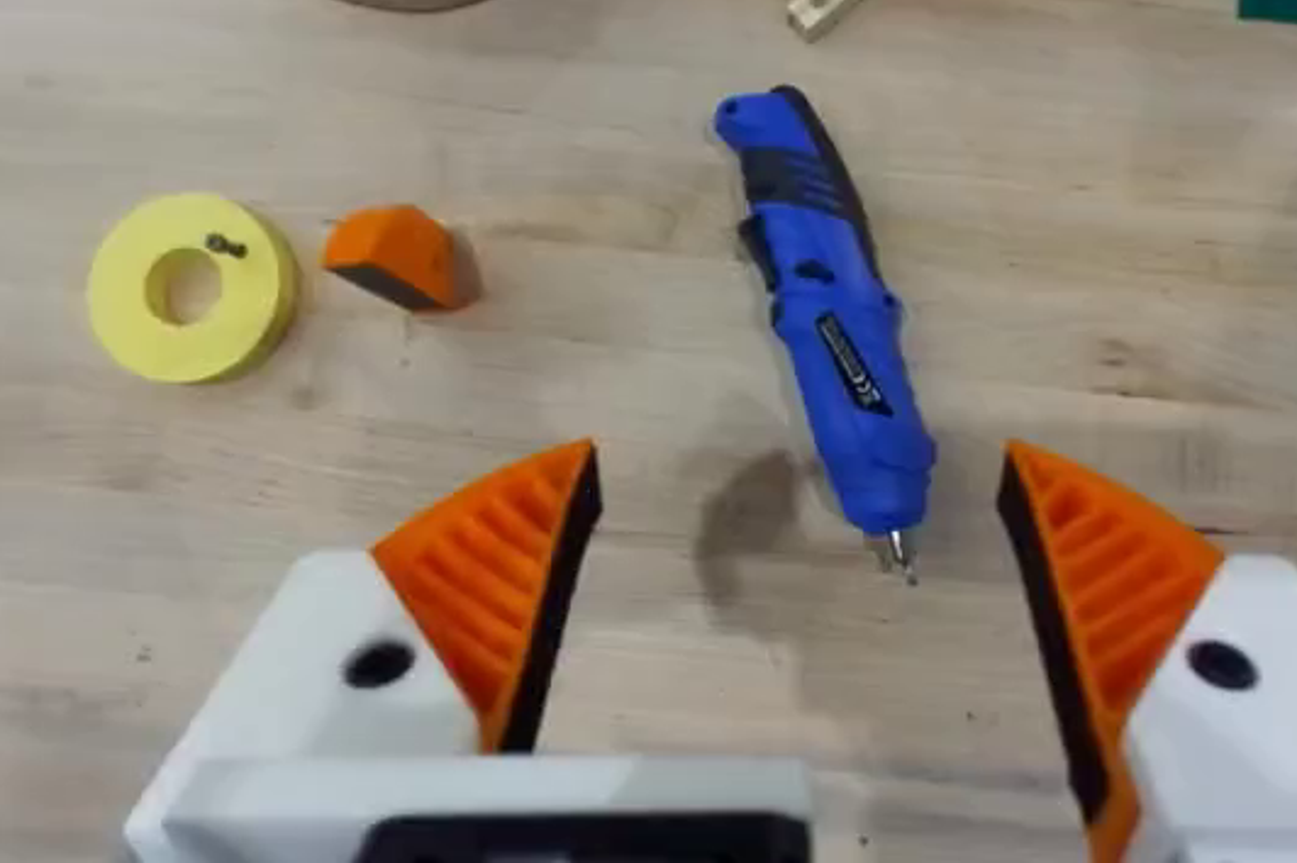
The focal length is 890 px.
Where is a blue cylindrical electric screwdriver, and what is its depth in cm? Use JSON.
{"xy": [805, 237], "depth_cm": 38.1}
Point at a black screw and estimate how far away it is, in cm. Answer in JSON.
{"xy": [220, 245], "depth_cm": 39.5}
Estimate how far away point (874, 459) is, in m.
0.366
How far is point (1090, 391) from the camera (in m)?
0.411
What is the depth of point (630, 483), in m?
0.410
